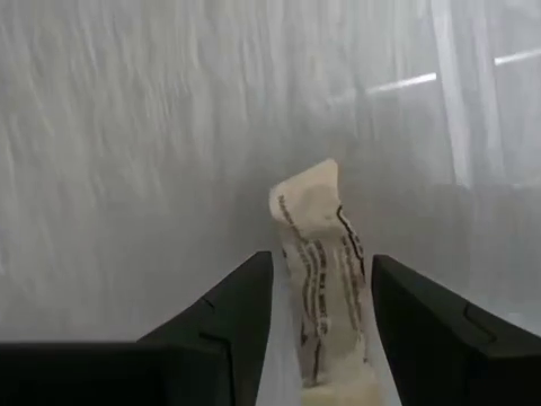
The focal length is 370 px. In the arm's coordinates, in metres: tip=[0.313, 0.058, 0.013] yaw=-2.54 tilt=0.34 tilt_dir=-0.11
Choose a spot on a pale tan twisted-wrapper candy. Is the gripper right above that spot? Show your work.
Pale tan twisted-wrapper candy: at (312, 226)
Spot straight below the gripper: (328, 267)
Error right in the picture: about -0.005 m
Error up in the picture: about 0.013 m
Picture right, in the arm's axes = (cos(yaw), sin(yaw)) = (cos(-2.54), sin(-2.54)) = (-0.824, -0.566)
Picture up, in the arm's axes = (-sin(yaw), cos(yaw)) = (0.566, -0.824)
Move = error right * picture right + error up * picture up = -0.005 * (-0.824, -0.566) + 0.013 * (0.566, -0.824) = (0.011, -0.008) m
Goal = tip + move = (0.313, 0.058) + (0.011, -0.008) = (0.324, 0.050) m
Distance to move = sqrt(0.011^2 + (-0.008)^2) = 0.014 m
Lined up (within 0.02 m)? 0.014 < 0.02, so yes
